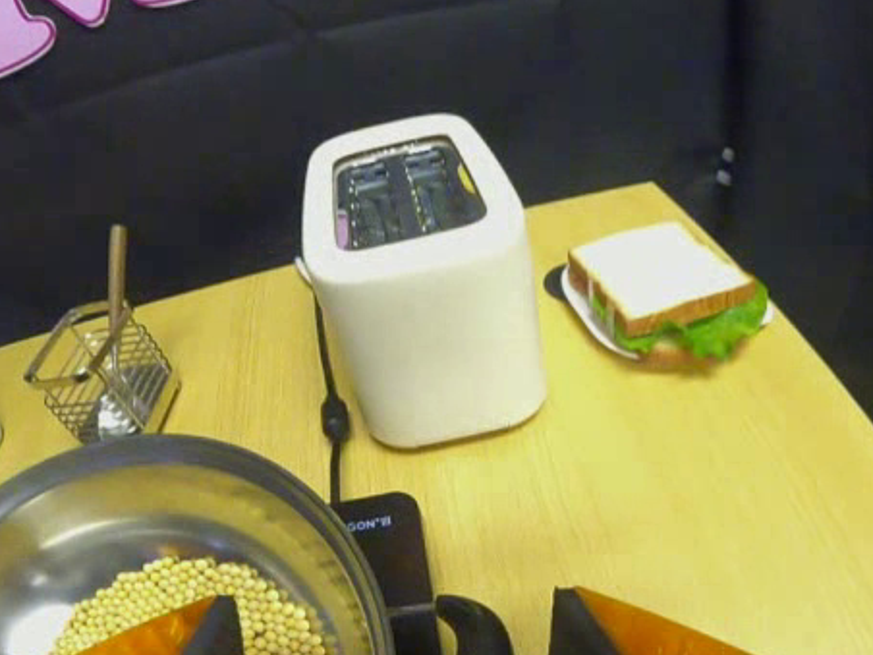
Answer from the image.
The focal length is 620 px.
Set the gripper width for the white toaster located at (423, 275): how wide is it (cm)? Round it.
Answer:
12cm
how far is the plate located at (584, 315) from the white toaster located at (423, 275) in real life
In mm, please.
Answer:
191mm
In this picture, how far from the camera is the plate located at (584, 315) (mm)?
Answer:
454mm
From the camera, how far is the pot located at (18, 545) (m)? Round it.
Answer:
0.29m
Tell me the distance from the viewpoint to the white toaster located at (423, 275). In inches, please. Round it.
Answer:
12in
